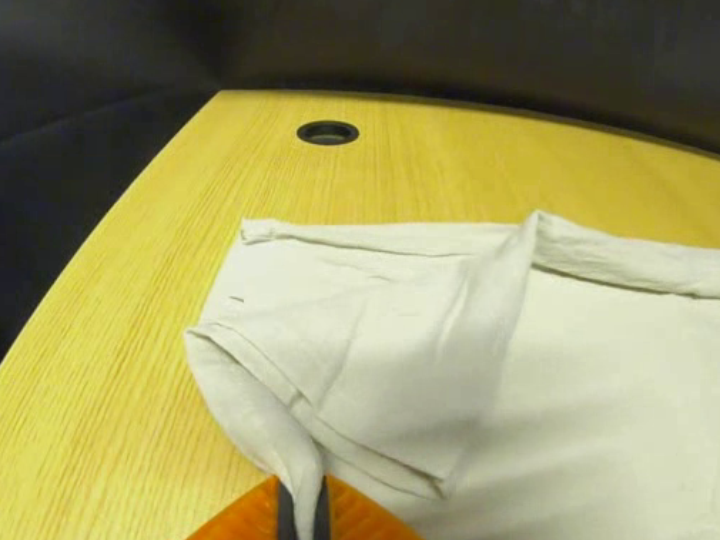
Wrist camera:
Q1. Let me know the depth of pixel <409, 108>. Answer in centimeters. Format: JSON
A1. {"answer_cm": 45.0}

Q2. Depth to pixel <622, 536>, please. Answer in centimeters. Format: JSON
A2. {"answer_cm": 12.3}

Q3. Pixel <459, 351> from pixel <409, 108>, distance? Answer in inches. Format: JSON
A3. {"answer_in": 13.6}

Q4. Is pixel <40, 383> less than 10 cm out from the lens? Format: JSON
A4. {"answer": false}

